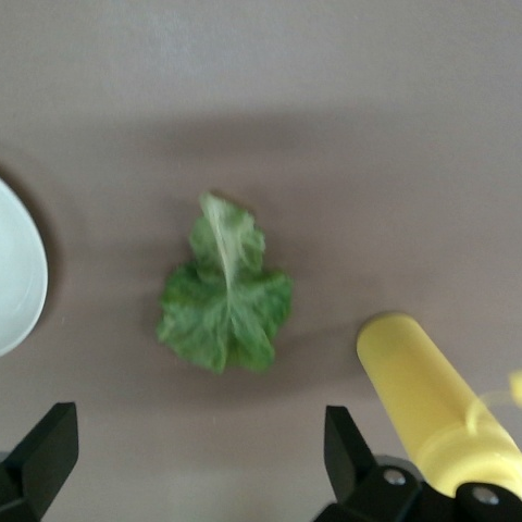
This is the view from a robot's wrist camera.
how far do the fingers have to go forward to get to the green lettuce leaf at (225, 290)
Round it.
20 cm
